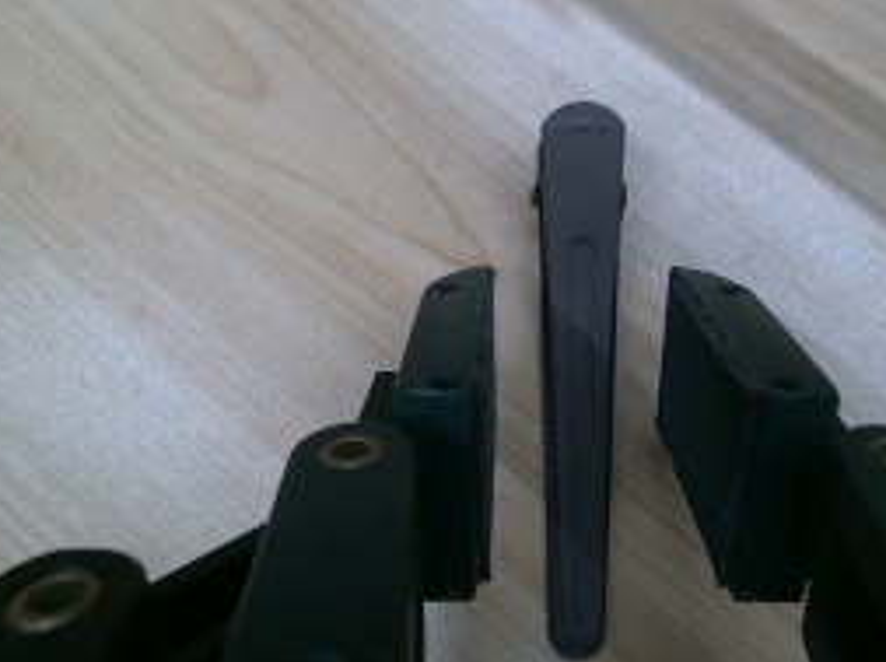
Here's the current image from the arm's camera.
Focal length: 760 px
> what is distance of the slim dark clip at column 576, row 394 to the camera
A: 11.0 centimetres
B: 23.7 centimetres
A
> will need to grip the slim dark clip at column 576, row 394, how wide is it
I need it in centimetres.
1.0 centimetres
> how long the slim dark clip at column 576, row 394 in real life
A: 0.8 centimetres
B: 7.5 centimetres
C: 3.6 centimetres
D: 1.7 centimetres
B
